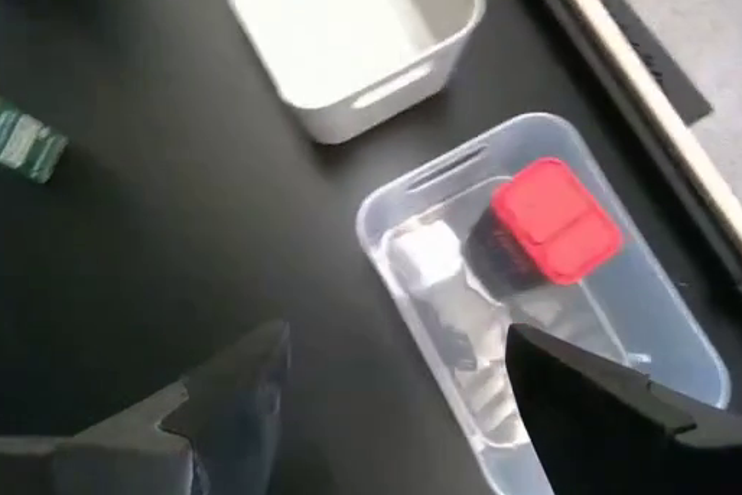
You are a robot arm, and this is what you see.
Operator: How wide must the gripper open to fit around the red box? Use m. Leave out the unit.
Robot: 0.065
